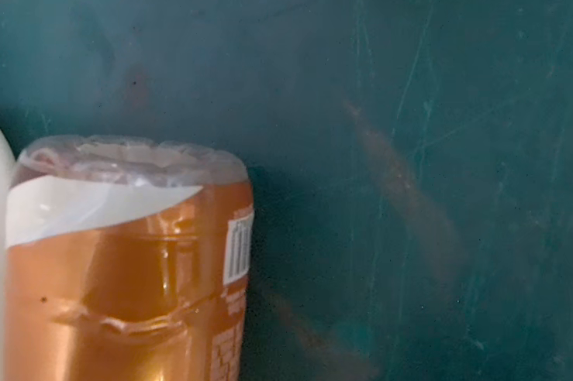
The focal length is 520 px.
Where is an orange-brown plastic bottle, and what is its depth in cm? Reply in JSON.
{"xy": [119, 365], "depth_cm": 10.8}
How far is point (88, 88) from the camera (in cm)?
19.2
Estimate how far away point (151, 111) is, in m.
0.177
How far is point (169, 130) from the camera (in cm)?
17.2
